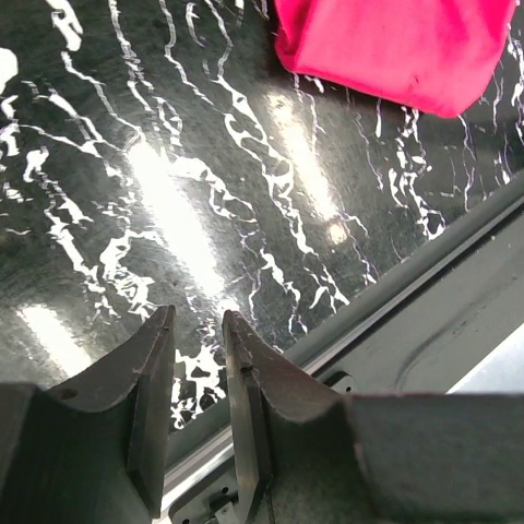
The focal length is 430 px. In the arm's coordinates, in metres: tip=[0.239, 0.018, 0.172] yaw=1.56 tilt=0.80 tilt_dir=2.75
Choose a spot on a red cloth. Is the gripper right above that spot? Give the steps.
Red cloth: pixel (426, 55)
Where the gripper would land: (119, 263)
Error right in the picture ≈ 0.243 m
Error up in the picture ≈ 0.167 m
Picture right, in the arm's axes = (cos(yaw), sin(yaw)) = (cos(1.56), sin(1.56)) = (0.011, 1.000)
Picture up, in the arm's axes = (-sin(yaw), cos(yaw)) = (-1.000, 0.011)
Move = error right · picture right + error up · picture up = 0.243 · (0.011, 1.000) + 0.167 · (-1.000, 0.011) = (-0.164, 0.245) m
Goal = tip + move = (0.239, 0.018) + (-0.164, 0.245) = (0.075, 0.263) m
Length of the move = √((-0.164)² + 0.245²) = 0.295 m
Lined up (within 0.02 m)? 0.295 ≥ 0.02, so no
